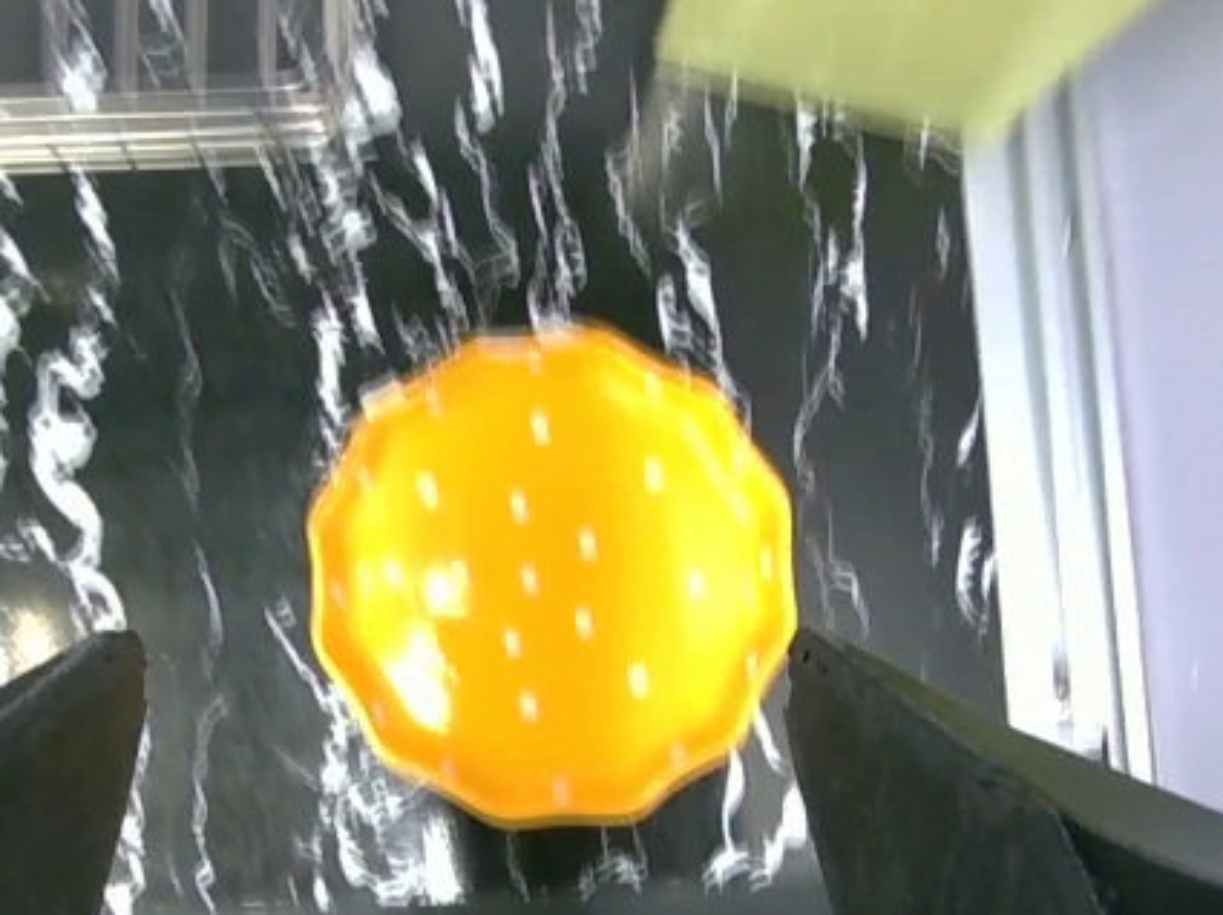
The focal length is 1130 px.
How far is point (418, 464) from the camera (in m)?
0.467
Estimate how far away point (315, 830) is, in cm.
46.9
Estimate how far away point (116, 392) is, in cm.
48.1
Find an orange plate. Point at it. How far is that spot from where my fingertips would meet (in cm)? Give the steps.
Where the fingertips would meet: at (458, 651), depth ≈ 14.9 cm
Orange plate: at (553, 574), depth ≈ 46.5 cm
Forward = object depth - fingertip depth = 46.5 - 14.9 = 31.6 cm
Right of the fingertips ≈ 3.5 cm
Down from the fingertips ≈ 0.9 cm
Total distance = √(forward² + right² + down²) = √(31.6² + 3.5² + 0.9²) = 31.8 cm
